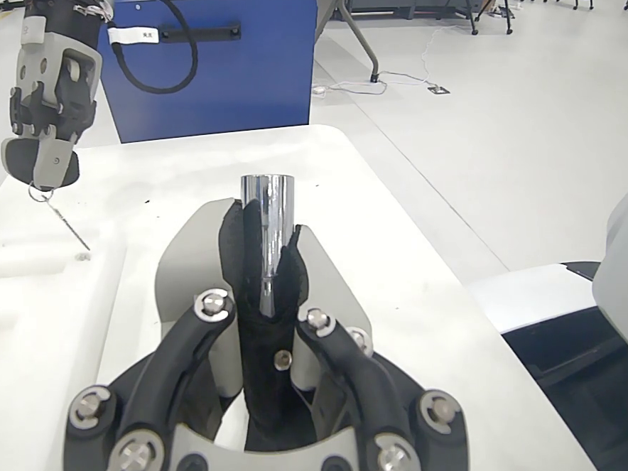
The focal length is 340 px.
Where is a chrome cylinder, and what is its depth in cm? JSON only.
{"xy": [272, 191], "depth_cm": 12.7}
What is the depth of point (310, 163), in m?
0.572
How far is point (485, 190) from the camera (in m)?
1.552
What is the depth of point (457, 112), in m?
2.131
